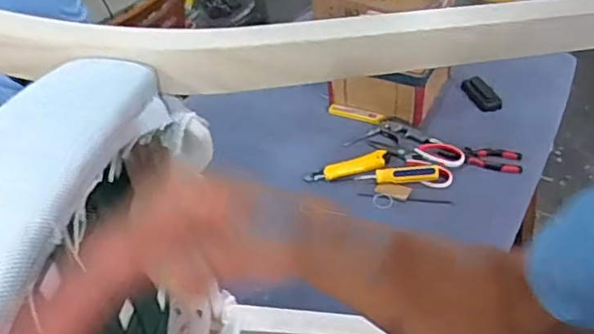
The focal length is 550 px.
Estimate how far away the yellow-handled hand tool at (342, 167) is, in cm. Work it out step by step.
Opposite edges: (305, 180), (389, 154)
True size parallel to the image plane: about 16.4 cm
Size in the image = sqrt((389 - 305)^2 + (180 - 154)^2) = 88 px
Depth = focal length * true size / size in the image = 550 * 16.4 / 88 = 102.5 cm
